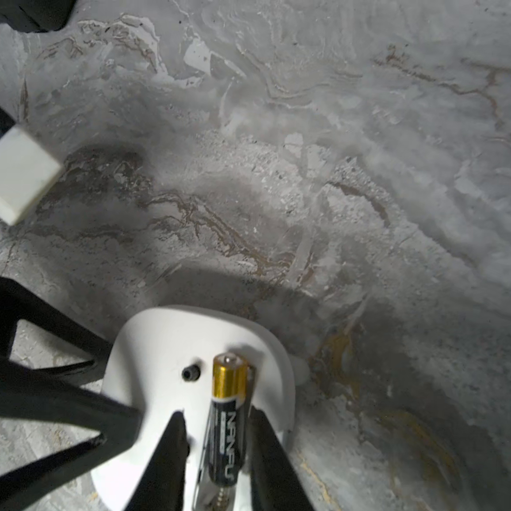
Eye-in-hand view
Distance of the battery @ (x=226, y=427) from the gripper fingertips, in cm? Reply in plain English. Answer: The Euclidean distance from the gripper fingertips to the battery @ (x=226, y=427) is 1.2 cm.
